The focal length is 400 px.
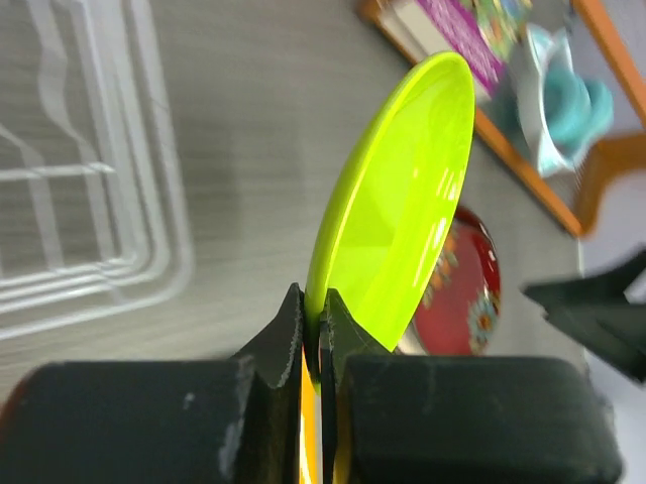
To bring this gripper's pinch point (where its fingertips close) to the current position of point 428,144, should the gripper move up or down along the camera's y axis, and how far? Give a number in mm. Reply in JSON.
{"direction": "up", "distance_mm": 67}

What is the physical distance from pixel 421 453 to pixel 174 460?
0.061ft

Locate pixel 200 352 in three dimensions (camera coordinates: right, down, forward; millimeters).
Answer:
(-97, 85, 311)

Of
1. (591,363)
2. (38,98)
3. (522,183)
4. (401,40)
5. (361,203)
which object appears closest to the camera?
(361,203)

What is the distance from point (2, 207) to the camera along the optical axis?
0.24m

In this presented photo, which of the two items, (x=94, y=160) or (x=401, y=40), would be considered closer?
(x=94, y=160)

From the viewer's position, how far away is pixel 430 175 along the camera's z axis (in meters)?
0.21

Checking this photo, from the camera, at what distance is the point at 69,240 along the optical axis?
264 mm

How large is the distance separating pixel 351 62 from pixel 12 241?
0.32 m

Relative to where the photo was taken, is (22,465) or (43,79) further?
(43,79)

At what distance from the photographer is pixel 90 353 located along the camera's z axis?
0.886 feet

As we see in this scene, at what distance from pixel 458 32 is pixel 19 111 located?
0.36 meters

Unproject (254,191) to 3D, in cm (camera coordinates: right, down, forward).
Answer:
(-5.9, -4.5, 33.8)

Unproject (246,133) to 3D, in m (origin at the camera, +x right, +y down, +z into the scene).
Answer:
(-0.065, -0.093, 0.334)

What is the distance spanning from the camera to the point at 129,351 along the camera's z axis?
0.28 metres

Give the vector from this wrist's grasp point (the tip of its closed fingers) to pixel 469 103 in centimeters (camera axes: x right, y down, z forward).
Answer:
(7.1, -8.3, 3.3)

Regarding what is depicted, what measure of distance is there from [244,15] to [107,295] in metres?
0.25

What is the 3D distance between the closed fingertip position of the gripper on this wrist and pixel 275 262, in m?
0.20

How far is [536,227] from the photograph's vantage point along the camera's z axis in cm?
58.3

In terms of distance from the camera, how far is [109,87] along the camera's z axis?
0.910 ft

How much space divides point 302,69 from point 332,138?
69mm

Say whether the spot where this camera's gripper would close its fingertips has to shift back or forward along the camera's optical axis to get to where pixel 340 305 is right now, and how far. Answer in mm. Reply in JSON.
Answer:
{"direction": "back", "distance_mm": 33}

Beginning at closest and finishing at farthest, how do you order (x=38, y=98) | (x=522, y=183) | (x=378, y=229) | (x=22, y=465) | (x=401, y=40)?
(x=22, y=465), (x=378, y=229), (x=38, y=98), (x=401, y=40), (x=522, y=183)

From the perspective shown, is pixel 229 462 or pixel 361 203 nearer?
pixel 229 462

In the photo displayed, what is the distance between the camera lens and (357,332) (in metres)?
0.09

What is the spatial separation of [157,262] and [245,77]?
17.0 cm

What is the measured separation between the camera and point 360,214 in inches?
7.04
